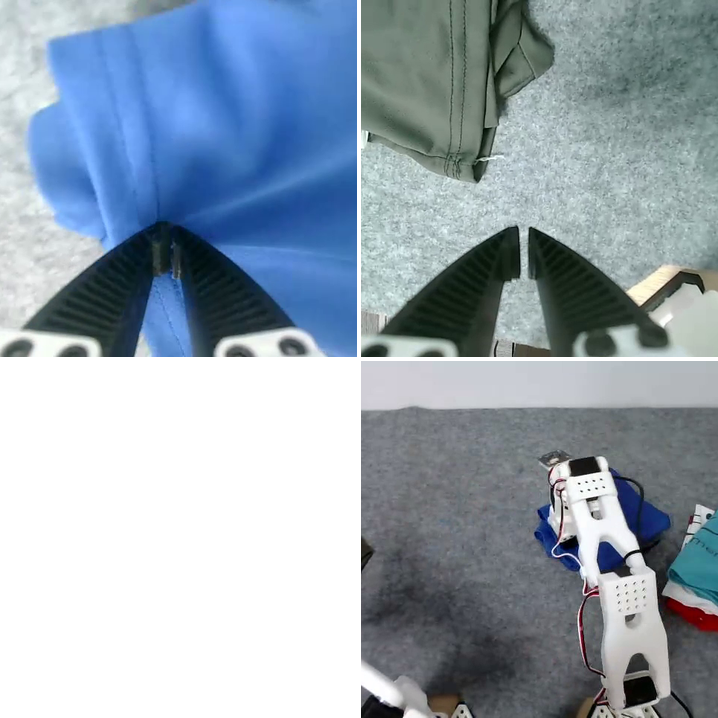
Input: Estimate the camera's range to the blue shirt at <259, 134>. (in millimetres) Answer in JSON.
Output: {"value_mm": 106}
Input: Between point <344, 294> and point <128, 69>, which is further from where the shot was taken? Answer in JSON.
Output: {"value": "point <344, 294>"}
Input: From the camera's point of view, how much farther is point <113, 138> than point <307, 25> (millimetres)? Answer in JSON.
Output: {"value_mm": 21}
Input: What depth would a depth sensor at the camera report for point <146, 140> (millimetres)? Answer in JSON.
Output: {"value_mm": 111}
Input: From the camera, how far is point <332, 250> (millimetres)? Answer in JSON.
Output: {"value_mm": 128}
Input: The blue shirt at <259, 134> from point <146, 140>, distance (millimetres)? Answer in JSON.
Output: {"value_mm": 37}
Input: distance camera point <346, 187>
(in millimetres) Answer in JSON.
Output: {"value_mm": 115}
